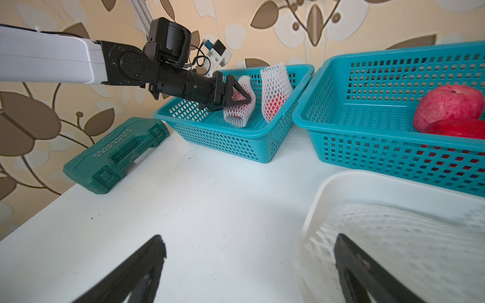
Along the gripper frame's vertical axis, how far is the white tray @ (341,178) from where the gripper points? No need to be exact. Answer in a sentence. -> The gripper should go 5 cm down.
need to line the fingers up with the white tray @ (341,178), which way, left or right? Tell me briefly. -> Easy: right.
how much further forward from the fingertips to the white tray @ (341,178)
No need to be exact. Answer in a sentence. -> That'd be 13 cm.
